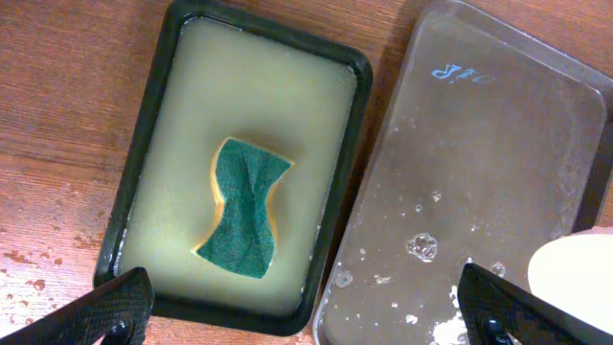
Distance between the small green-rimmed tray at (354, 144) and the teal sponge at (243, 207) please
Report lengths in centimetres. 12.7
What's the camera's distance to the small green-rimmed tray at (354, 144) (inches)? 12.6
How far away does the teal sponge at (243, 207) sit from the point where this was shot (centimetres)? 28.8
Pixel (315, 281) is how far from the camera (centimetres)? 31.3
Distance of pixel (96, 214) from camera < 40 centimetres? yes
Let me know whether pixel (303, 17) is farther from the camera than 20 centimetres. yes
